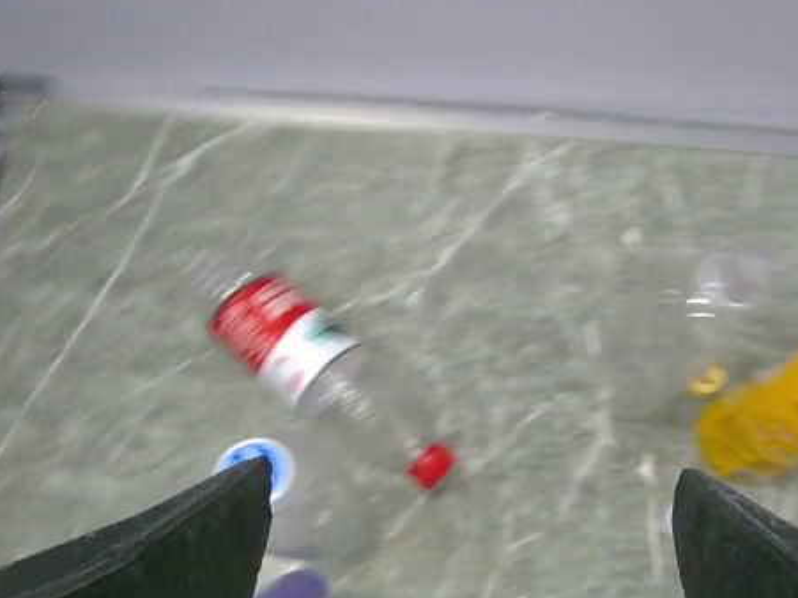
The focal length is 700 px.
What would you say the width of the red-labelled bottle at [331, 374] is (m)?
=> 0.059 m
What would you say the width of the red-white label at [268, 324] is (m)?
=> 0.080 m
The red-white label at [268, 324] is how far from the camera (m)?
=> 0.460 m
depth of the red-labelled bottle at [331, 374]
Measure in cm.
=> 45.7 cm
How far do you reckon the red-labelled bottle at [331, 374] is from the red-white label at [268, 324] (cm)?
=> 5.4 cm
